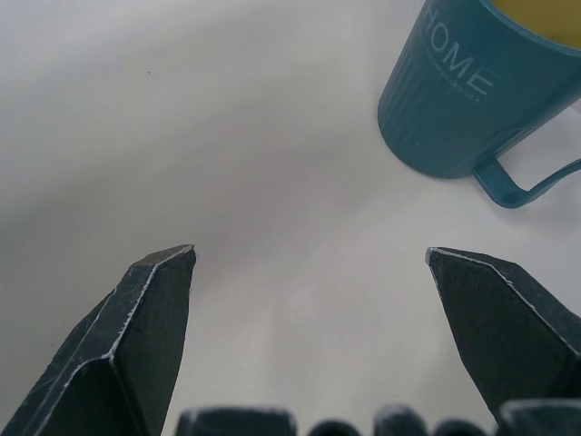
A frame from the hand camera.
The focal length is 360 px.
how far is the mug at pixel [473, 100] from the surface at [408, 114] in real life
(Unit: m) 0.038 metres
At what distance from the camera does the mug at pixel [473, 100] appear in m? 0.146 metres
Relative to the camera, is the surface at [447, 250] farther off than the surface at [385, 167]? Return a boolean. false
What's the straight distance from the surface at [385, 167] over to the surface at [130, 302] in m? 0.169 metres
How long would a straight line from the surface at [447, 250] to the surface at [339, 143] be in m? 0.120 metres
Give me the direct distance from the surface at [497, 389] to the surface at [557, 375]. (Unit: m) 0.016 metres
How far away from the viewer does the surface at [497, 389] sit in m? 0.072 metres
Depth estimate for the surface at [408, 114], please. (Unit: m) 0.180 metres
